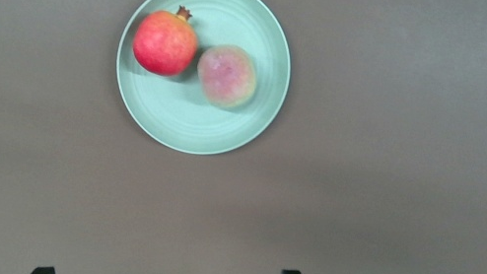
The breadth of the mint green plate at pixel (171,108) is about 22.6 cm.
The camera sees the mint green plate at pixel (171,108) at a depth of 52.7 cm.
